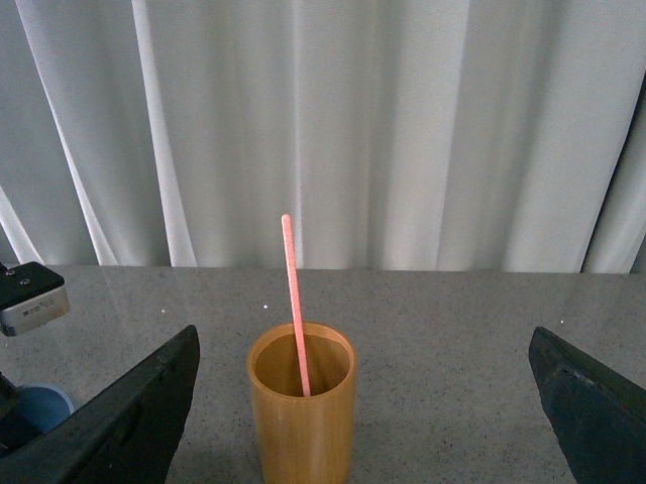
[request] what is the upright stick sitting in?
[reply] It's sitting in the cup.
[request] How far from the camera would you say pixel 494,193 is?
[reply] It's roughly 598 mm from the lens.
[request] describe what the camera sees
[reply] A tan cup with a pink stick in it stands on a grey speckled surface in front of a pale curtain, with dark gripper fingers at the lower edges and a partly visible blue round item and black-and-silver object at the left.
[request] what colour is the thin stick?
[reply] The thin stick is pink.
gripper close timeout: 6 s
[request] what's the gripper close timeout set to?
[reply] 6 s
